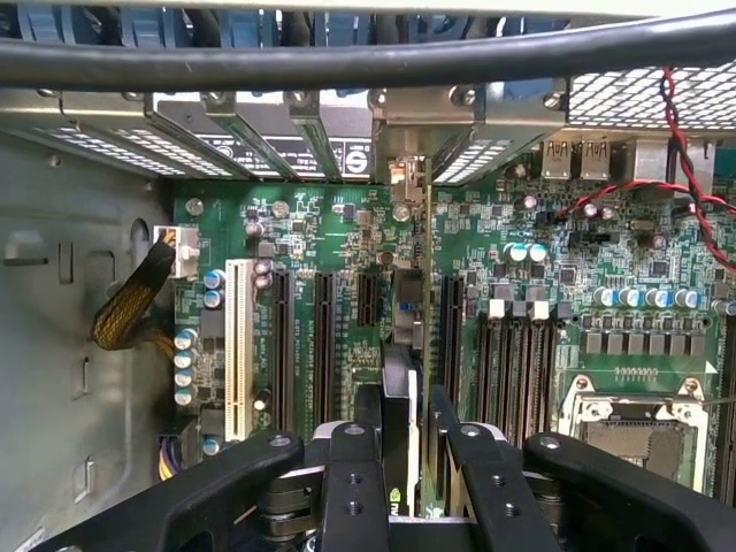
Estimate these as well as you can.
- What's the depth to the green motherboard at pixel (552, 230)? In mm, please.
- About 220 mm.
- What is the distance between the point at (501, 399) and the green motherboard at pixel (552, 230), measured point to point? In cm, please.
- About 8.7 cm.
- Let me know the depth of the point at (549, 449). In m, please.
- About 0.103 m.
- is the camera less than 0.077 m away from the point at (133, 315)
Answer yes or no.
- No.
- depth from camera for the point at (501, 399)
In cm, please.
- About 22.3 cm.
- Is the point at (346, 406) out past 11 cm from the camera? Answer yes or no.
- Yes.
